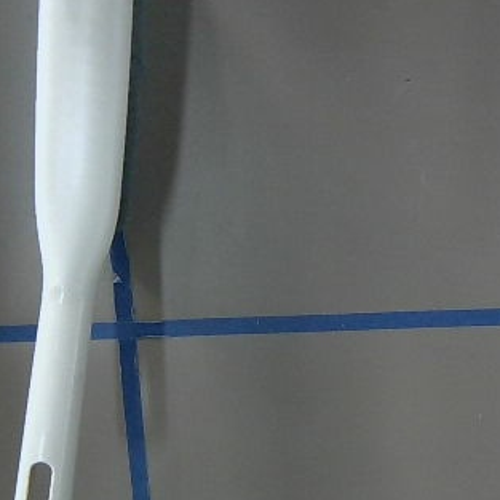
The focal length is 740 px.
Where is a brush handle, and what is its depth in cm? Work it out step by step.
Position in the image: (85, 13)
Edges: (38, 235), (111, 239)
Span in the image = √((111 - 38)² + (239 - 235)²) = 73 px
True span ≈ 3.3 cm
Depth = focal length × true span / span in the image = 740 × 3.3 / 73 = 33.5 cm
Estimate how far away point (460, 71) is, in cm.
37.5
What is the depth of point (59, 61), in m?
0.313
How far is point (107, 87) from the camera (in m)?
0.324
